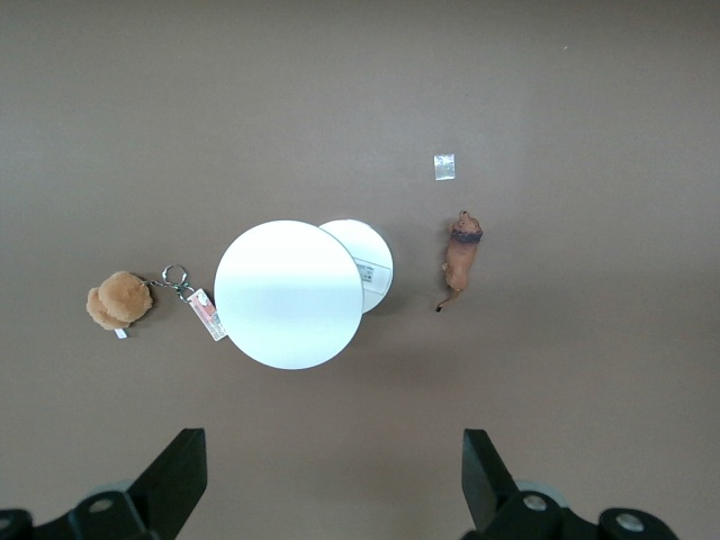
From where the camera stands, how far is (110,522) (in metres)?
0.10

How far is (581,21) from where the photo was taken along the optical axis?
497mm

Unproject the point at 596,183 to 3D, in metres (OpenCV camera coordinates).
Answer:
(0.282, -0.110, 0.523)

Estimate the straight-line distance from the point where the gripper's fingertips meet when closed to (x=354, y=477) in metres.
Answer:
0.48

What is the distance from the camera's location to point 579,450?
0.57 metres

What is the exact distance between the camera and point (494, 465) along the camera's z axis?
0.405ft

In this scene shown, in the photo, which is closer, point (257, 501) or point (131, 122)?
point (131, 122)

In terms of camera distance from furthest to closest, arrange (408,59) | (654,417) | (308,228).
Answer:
(654,417) → (408,59) → (308,228)

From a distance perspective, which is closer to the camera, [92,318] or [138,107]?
[138,107]

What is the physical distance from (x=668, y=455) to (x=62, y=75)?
91.0 centimetres

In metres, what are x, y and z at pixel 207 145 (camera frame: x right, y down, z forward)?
(-0.192, -0.160, 0.536)

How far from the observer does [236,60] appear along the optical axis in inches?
20.47

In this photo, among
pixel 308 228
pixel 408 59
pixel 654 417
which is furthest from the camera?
pixel 654 417

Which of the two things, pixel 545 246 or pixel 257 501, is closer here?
pixel 545 246

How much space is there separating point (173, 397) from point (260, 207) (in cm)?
28.4

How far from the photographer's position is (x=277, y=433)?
0.59 meters

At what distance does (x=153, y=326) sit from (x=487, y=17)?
0.56m

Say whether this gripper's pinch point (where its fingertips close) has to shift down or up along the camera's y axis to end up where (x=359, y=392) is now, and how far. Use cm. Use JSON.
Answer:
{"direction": "down", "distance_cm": 9.2}

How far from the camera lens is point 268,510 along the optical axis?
605mm

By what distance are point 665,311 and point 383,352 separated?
14.10 inches

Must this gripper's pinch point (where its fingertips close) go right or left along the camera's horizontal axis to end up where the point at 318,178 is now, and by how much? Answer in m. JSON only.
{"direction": "left", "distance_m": 0.044}

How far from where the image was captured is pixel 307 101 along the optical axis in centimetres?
52.3

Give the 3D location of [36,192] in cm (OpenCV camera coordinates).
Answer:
(-41.9, -10.5, 55.3)

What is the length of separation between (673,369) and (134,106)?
75.4 centimetres

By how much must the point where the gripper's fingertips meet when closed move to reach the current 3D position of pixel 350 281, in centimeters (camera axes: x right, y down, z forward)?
(0.1, -5.7, 16.3)

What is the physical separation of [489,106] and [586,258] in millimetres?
220

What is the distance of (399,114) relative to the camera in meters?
0.52
